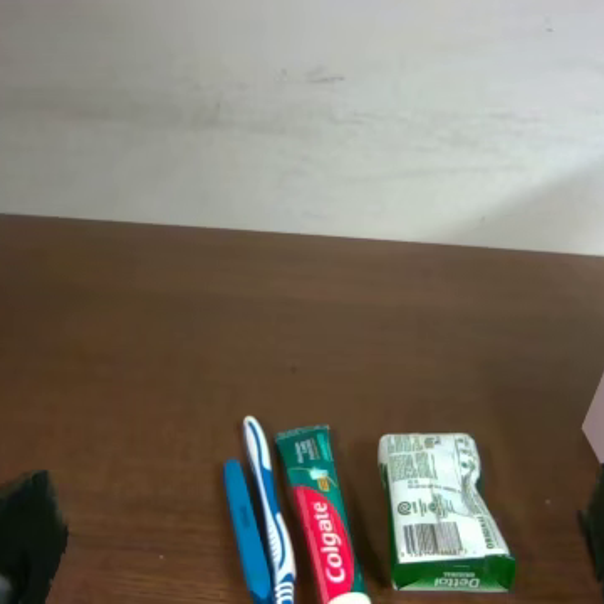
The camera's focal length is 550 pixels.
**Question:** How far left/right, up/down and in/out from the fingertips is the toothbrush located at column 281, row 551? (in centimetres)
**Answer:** 2.3 left, then 15.0 down, then 11.1 forward

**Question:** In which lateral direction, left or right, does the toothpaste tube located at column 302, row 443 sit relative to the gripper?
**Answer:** left

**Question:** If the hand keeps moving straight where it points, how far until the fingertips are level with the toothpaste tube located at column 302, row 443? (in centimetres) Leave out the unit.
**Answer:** 18.7

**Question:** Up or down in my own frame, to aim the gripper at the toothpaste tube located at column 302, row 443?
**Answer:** down

